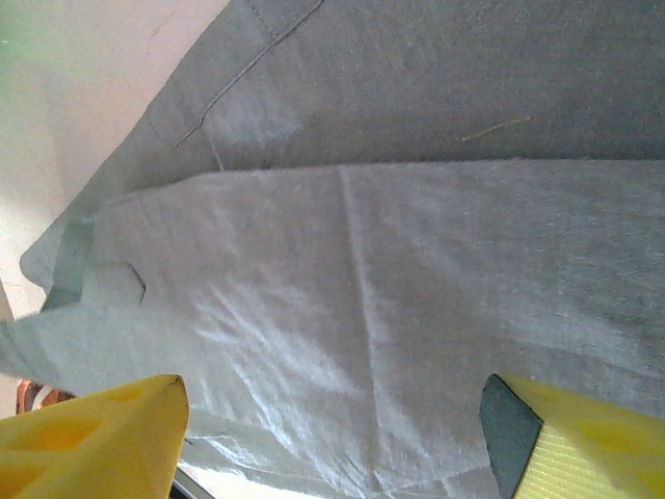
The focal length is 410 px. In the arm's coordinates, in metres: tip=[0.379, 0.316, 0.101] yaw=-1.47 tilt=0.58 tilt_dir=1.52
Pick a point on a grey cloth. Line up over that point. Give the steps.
Grey cloth: pixel (336, 309)
Where the gripper would land: (437, 285)
Offset right in the picture ≈ -0.040 m
Offset up in the picture ≈ -0.020 m
Picture right, in the arm's axes = (cos(yaw), sin(yaw)) = (cos(-1.47), sin(-1.47)) = (0.101, -0.995)
Picture up, in the arm's axes = (-sin(yaw), cos(yaw)) = (0.995, 0.101)
Move = offset right * picture right + offset up * picture up = -0.040 * (0.101, -0.995) + (-0.020) * (0.995, 0.101) = (-0.024, 0.038) m
Target = tip + move = (0.379, 0.316) + (-0.024, 0.038) = (0.355, 0.354) m
Length of the move = sqrt((-0.024)^2 + 0.038^2) = 0.045 m
Lined up before the move (within 0.02 m)? 0.045 >= 0.02, so no
